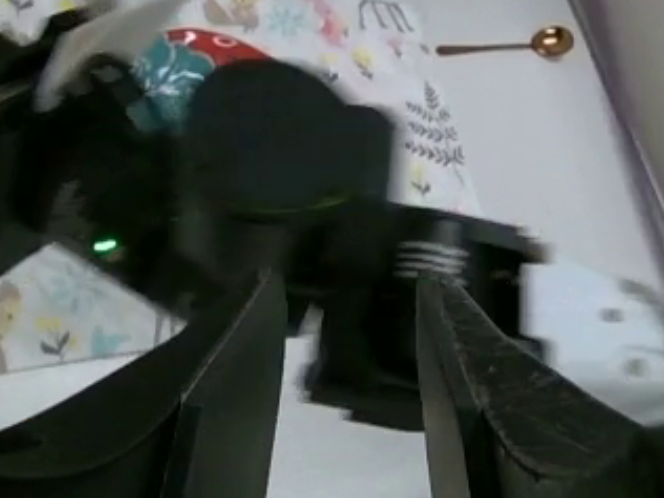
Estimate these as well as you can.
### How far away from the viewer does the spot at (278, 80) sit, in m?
The depth is 0.260 metres.

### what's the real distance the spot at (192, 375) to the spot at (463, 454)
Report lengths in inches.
I'd say 1.3 inches.

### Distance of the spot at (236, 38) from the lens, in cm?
I'd estimate 73.7 centimetres.

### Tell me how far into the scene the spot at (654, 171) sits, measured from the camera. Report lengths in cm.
Depth: 102.0 centimetres.

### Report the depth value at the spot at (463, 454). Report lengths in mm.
I'd say 82 millimetres.

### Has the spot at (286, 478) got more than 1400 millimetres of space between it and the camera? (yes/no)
No.

